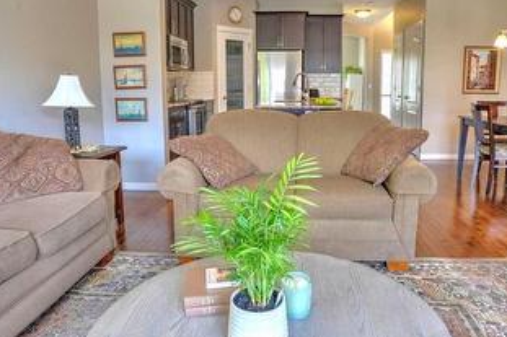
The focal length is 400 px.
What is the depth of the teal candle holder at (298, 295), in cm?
112.1
